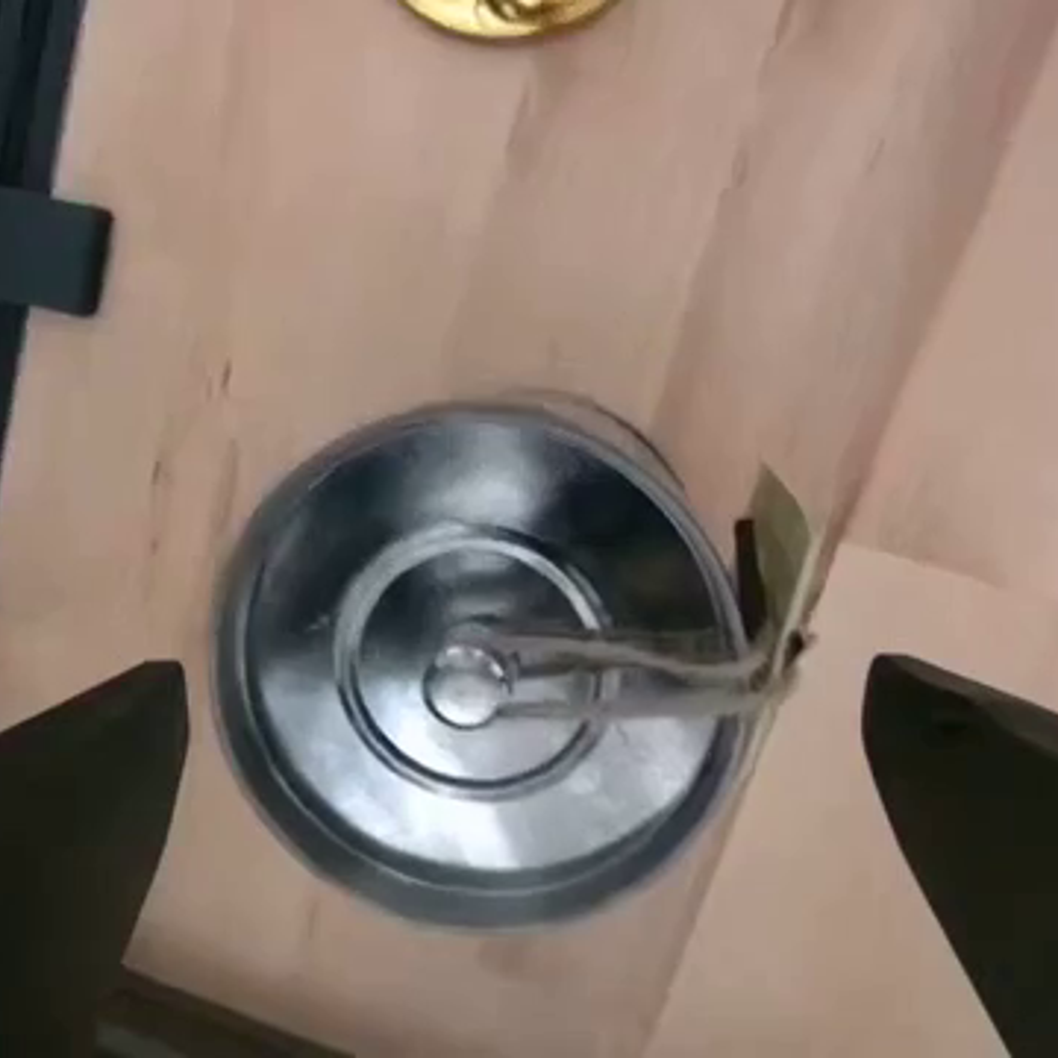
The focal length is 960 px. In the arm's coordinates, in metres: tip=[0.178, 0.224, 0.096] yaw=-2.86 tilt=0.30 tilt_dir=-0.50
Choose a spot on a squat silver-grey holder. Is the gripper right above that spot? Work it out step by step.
Squat silver-grey holder: pixel (489, 662)
Where the gripper would land: (547, 657)
Error right in the picture ≈ -0.008 m
Error up in the picture ≈ -0.001 m
Picture right, in the arm's axes = (cos(yaw), sin(yaw)) = (cos(-2.86), sin(-2.86)) = (-0.961, -0.278)
Picture up, in the arm's axes = (-sin(yaw), cos(yaw)) = (0.278, -0.961)
Move = error right · picture right + error up · picture up = -0.008 · (-0.961, -0.278) + (-0.001) · (0.278, -0.961) = (0.007, 0.003) m
New position = tip + move = (0.178, 0.224) + (0.007, 0.003) = (0.185, 0.227) m
Distance to move = √(0.007² + 0.003²) = 0.008 m
Lined up (within 0.02 m)? 0.008 < 0.02, so yes
